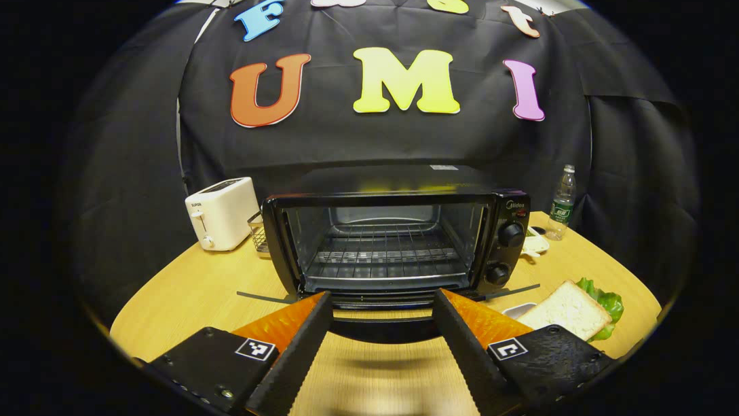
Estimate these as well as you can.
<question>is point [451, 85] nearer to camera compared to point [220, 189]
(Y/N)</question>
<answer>N</answer>
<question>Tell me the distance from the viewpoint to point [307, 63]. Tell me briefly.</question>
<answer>Its depth is about 509 mm.</answer>
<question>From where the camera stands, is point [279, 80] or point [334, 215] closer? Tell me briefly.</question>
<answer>Point [334, 215] is nearer.</answer>
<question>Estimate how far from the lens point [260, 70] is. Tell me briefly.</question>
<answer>That's 508 mm.</answer>
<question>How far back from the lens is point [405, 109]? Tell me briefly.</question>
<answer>Approximately 552 mm.</answer>
